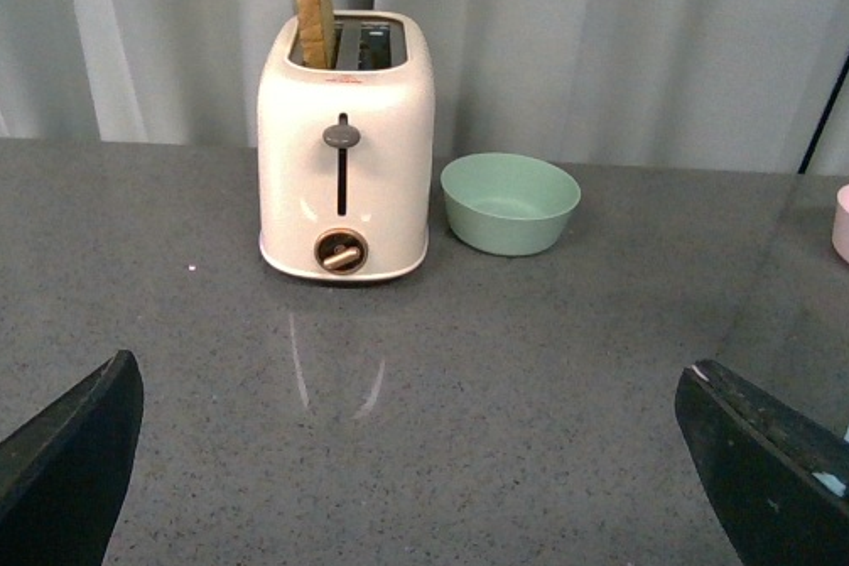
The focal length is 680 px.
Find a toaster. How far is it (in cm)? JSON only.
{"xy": [346, 134], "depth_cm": 43.8}
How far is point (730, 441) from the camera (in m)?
0.087
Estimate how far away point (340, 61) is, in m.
0.517
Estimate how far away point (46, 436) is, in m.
0.079
